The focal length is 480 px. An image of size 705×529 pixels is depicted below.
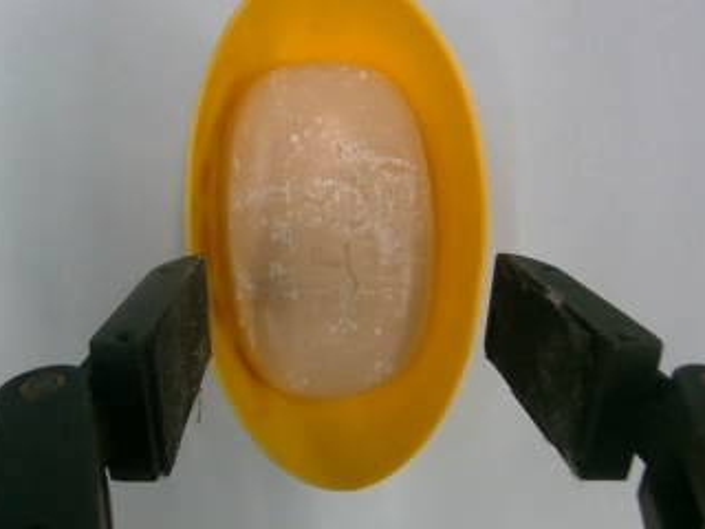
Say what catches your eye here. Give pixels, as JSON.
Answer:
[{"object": "dish", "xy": [465, 166]}]

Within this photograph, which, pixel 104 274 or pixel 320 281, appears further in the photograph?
pixel 104 274

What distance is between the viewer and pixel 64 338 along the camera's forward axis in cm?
15.8

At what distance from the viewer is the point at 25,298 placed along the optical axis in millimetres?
155

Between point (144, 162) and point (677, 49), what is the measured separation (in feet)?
0.64

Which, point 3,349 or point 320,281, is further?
point 3,349

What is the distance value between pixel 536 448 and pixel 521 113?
0.409 ft

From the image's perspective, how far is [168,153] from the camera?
0.16 meters

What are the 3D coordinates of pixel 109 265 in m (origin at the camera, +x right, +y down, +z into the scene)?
(-0.084, 0.000, 0.158)

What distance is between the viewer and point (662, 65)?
7.16 inches

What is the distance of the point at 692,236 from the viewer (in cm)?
18.9

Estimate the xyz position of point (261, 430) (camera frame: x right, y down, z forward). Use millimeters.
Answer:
(-24, 43, 123)

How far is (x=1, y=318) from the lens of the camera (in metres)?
0.15

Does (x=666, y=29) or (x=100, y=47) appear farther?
(x=666, y=29)

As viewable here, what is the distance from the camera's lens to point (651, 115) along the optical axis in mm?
183

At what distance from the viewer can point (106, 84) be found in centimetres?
15.3

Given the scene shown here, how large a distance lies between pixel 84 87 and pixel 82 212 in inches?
1.65

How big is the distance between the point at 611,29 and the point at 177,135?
15.8 centimetres
